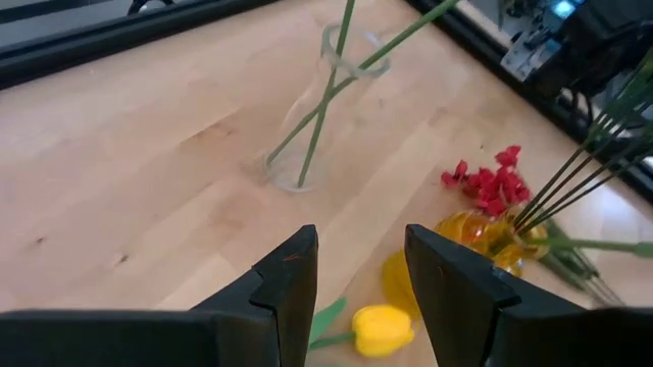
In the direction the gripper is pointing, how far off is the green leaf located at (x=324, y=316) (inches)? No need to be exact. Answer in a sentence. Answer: In the gripper's forward direction, the gap from the tips to the green leaf located at (x=324, y=316) measures 4 inches.
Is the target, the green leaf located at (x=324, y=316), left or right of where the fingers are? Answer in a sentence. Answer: Relative to the gripper, the green leaf located at (x=324, y=316) is on the left.
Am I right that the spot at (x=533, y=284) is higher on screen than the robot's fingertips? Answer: No.
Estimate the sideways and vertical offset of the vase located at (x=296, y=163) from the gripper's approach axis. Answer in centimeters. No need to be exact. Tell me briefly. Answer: Go 4 centimeters left and 3 centimeters down.
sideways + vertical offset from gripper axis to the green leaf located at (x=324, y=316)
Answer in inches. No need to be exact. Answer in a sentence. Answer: It's 1 inch left and 4 inches down in the gripper's frame.
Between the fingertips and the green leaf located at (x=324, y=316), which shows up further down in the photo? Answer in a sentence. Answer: The green leaf located at (x=324, y=316) is further down in the photo.
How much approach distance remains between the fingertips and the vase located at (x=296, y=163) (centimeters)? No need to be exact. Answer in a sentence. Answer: The forward distance from the fingertips along the approach axis to the vase located at (x=296, y=163) is 21 centimeters.
